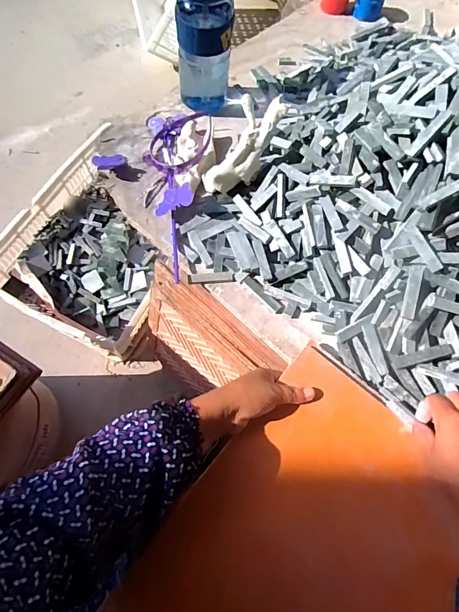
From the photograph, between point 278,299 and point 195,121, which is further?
point 195,121

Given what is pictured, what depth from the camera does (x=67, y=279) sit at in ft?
2.87

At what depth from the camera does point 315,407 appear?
44.2cm

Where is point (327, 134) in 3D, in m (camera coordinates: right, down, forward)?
(0.132, -0.234, 0.496)

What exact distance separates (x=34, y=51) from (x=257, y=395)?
1.34m

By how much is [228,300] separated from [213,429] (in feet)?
0.59

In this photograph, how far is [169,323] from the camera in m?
0.75

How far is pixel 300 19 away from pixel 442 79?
1.565 ft

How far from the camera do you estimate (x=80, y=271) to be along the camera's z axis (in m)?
0.90

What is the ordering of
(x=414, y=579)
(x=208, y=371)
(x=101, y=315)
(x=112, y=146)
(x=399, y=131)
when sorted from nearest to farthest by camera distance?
(x=414, y=579), (x=399, y=131), (x=112, y=146), (x=208, y=371), (x=101, y=315)

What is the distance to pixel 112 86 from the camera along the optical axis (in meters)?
1.19

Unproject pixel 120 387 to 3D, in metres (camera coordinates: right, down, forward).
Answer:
(-0.262, 0.193, 0.893)

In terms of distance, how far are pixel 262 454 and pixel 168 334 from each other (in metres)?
0.41

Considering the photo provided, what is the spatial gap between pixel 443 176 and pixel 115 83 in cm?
115.2

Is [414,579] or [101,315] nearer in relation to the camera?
[414,579]

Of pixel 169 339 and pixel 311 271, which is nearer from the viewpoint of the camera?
pixel 311 271

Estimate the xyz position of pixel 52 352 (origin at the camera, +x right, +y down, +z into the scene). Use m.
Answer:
(-0.433, 0.112, 0.898)

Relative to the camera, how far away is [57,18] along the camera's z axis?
119.8 cm

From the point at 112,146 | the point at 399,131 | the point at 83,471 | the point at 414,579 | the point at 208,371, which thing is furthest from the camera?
the point at 208,371

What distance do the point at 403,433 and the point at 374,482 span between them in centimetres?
6.1

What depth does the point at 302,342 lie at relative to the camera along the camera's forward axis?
494 millimetres

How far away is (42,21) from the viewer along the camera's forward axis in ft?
3.84

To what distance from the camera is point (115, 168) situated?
55.5 centimetres
